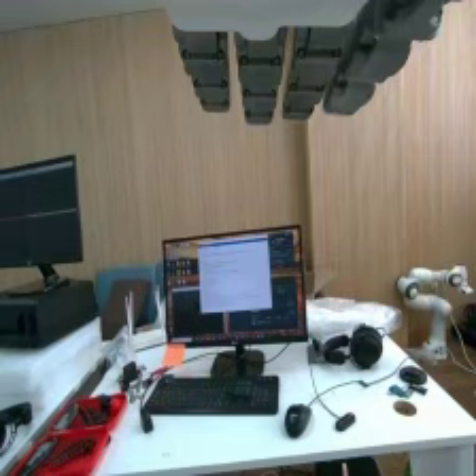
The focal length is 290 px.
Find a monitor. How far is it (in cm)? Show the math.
Position in the image: (234, 287)
Endpoints: (167, 304), (305, 296)
Apparent size = sqrt((305 - 167)^2 + (304 - 296)^2) = 138 px
Real size ≈ 53.4 cm
Depth = focal length * real size / apparent size = 290 * 53.4 / 138 = 112.2 cm
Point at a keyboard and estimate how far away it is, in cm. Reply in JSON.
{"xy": [213, 396], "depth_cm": 96.4}
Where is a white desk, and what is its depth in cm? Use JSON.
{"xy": [332, 440], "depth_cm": 76.3}
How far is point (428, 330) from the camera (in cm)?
272.6
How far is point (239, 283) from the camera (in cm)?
110.9
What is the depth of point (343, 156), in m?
2.567
